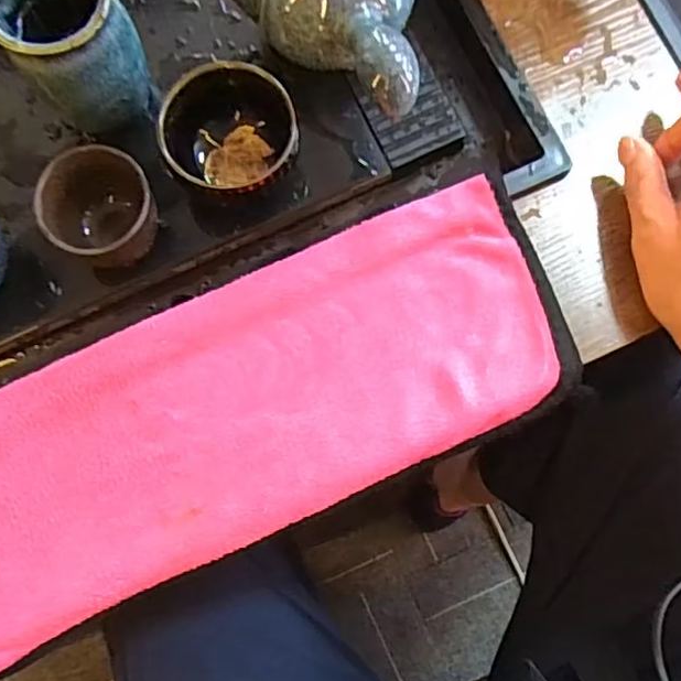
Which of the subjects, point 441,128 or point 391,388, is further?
point 441,128

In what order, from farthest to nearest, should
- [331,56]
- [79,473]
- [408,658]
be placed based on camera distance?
[408,658] > [331,56] > [79,473]

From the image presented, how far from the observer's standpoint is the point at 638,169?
1.172ft

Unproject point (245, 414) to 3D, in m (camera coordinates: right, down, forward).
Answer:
(-0.052, 0.044, 0.341)

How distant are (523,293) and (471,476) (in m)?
0.359

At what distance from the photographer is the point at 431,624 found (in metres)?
0.796

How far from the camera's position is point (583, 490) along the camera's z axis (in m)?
0.442

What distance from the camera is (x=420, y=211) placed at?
0.371 meters

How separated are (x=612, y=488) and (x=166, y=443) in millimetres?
296

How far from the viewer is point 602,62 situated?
1.340 ft

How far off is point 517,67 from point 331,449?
10.01 inches

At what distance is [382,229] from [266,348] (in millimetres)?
94

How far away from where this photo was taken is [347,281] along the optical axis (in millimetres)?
362

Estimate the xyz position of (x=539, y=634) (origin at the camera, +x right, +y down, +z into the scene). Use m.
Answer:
(0.146, 0.217, 0.429)

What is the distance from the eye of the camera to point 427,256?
36.6cm

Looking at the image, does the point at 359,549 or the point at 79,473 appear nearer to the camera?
the point at 79,473

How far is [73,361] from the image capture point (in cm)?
34.8

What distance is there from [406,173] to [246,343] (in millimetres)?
151

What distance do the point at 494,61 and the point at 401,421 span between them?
0.225m

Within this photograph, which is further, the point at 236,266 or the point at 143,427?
the point at 236,266

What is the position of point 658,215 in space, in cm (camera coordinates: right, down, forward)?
(16.8, -6.2, 34.6)

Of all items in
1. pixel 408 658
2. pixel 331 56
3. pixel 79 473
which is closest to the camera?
pixel 79 473

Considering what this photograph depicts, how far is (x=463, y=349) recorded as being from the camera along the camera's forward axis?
13.84 inches
